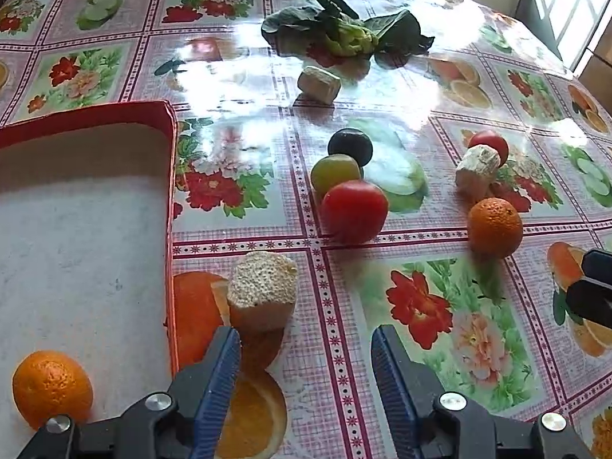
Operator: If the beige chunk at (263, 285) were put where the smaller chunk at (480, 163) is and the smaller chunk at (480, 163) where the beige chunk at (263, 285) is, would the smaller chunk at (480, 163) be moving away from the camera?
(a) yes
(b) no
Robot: b
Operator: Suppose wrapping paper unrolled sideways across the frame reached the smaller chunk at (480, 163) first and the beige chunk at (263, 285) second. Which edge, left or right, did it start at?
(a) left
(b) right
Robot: b
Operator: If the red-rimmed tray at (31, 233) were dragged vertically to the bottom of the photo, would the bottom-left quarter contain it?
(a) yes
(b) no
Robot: a
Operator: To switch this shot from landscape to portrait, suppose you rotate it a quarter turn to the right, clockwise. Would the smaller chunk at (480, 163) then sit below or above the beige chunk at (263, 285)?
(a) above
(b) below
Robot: b
